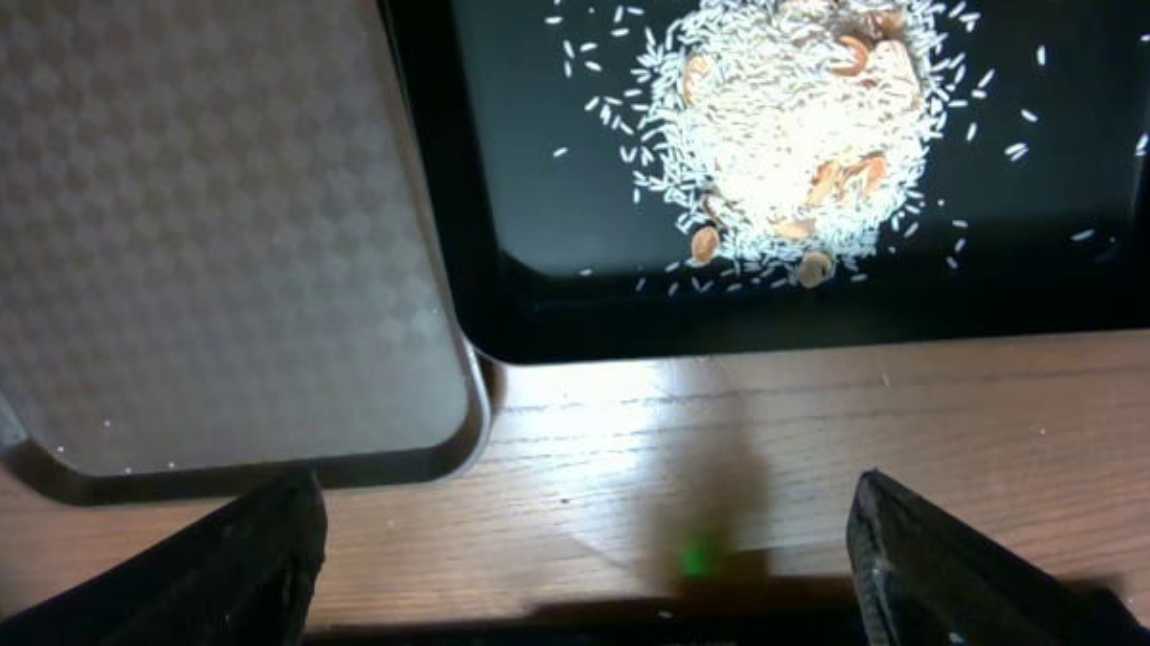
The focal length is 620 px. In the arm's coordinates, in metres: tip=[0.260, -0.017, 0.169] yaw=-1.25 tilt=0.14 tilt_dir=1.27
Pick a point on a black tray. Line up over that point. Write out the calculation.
Black tray: at (539, 221)
Spot straight below the gripper: (630, 236)
Offset right in the picture ≈ -0.040 m
Offset up in the picture ≈ 0.005 m
Picture right, in the arm's axes = (cos(yaw), sin(yaw)) = (cos(-1.25), sin(-1.25)) = (0.315, -0.949)
Picture up, in the arm's axes = (-sin(yaw), cos(yaw)) = (0.949, 0.315)
Move = offset right × picture right + offset up × picture up = -0.040 × (0.315, -0.949) + 0.005 × (0.949, 0.315) = (-0.008, 0.040) m
Goal = tip + move = (0.260, -0.017) + (-0.008, 0.040) = (0.252, 0.023) m
Distance to move = √((-0.008)² + 0.040²) = 0.041 m
Already lined up (within 0.02 m)? 0.041 ≥ 0.02, so no
